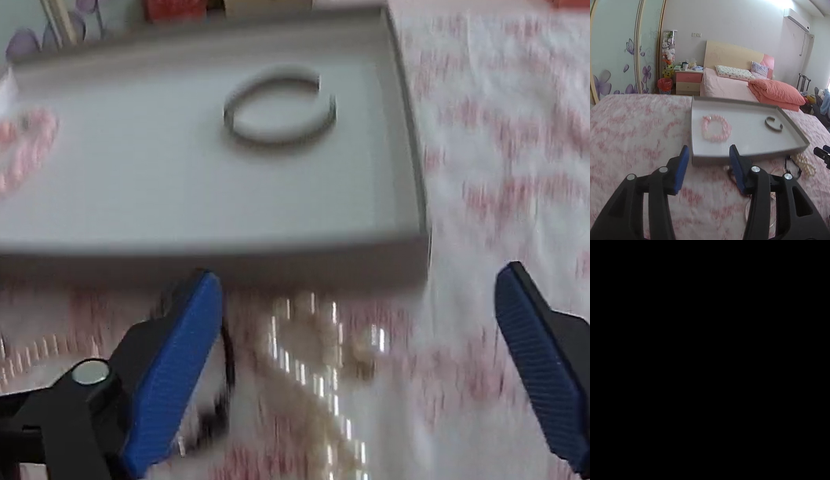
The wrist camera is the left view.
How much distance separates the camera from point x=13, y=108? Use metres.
0.35 m
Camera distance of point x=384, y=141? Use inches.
10 in
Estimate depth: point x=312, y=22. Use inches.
12 in
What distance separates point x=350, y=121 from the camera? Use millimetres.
263 mm
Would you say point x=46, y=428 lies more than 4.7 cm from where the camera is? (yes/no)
yes
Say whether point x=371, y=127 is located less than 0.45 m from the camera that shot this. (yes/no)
yes
